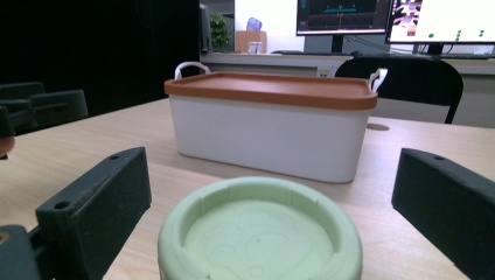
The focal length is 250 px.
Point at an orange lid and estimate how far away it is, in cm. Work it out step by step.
Location: (269, 93)
Edges: (165, 84), (376, 95)
Size in the image = sqrt((376 - 165)^2 + (95 - 84)^2) = 211 px
Real size: about 24.0 cm
Distance = focal length * real size / size in the image = 250 * 24.0 / 211 = 28.4 cm
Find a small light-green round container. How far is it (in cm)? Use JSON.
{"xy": [255, 229], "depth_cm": 11.3}
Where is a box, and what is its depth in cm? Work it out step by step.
Location: (279, 124)
Edges: (173, 122), (365, 131)
Size in the image = sqrt((365 - 173)^2 + (131 - 122)^2) = 192 px
Real size: about 23.0 cm
Distance = focal length * real size / size in the image = 250 * 23.0 / 192 = 29.9 cm
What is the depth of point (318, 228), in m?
0.114
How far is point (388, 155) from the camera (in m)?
0.360
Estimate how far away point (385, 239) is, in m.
0.197
